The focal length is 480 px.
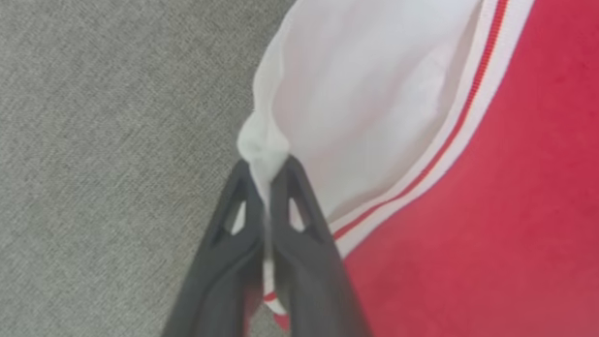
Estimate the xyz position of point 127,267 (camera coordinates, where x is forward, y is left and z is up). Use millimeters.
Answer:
(192, 69, -40)

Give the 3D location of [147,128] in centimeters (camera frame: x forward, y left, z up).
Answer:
(18.3, 5.9, 1.6)

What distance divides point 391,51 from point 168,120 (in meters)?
0.088

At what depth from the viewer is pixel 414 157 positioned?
6.81 inches

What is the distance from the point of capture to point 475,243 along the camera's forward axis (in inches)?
7.13

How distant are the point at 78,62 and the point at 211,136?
0.199ft

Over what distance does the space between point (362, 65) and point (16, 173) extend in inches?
5.73

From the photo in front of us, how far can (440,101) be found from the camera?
0.559 feet

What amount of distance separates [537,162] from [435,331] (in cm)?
7.6

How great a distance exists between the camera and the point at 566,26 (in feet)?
0.550

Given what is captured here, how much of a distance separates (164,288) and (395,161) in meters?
0.104

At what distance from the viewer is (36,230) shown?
0.194m

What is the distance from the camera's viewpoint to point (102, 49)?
0.592ft

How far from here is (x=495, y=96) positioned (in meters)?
0.170

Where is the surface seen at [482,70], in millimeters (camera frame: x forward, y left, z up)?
(167, -65, 35)

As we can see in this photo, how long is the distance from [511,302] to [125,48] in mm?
178

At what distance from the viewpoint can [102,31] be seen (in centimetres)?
17.9

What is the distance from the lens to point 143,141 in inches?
7.24
